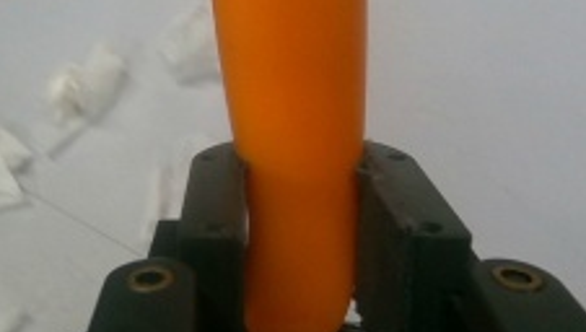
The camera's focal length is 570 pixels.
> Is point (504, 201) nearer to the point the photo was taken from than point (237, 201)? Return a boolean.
false
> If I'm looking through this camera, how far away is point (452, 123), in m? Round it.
Roughly 0.23m.
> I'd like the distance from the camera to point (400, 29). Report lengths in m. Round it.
It's about 0.26m away.
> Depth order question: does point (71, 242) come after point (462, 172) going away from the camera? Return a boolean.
true
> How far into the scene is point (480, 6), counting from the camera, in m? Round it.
0.25m.
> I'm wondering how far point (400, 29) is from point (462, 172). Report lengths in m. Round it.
Straight line: 0.07m.
